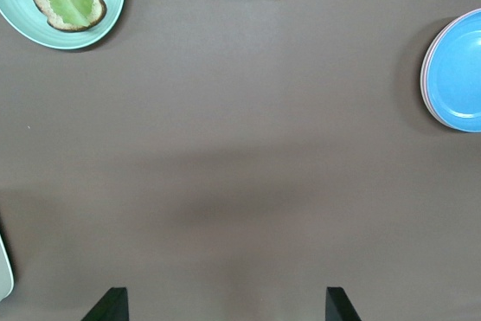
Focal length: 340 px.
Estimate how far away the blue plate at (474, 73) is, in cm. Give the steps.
Real size ≈ 19.8 cm
Edge pixels: (472, 11), (472, 131)
Apparent size = 131 - 11 = 120 px
Distance from the camera = focal length * real size / apparent size = 340 * 19.8 / 120 = 56.1 cm
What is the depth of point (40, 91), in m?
0.555
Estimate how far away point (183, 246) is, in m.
0.646
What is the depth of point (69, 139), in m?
0.580
